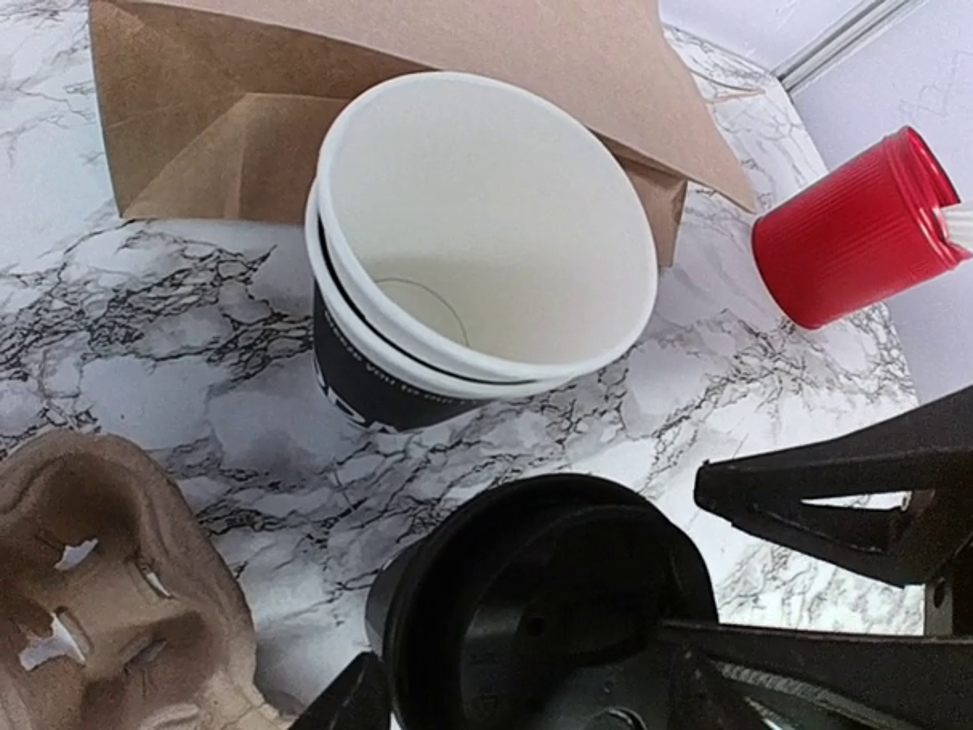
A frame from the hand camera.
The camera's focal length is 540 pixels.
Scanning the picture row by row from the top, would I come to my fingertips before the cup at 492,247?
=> No.
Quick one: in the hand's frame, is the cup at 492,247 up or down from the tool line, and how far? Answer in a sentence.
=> You'd move 5.7 cm up.
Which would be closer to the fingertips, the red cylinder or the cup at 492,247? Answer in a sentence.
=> The cup is the closer one.
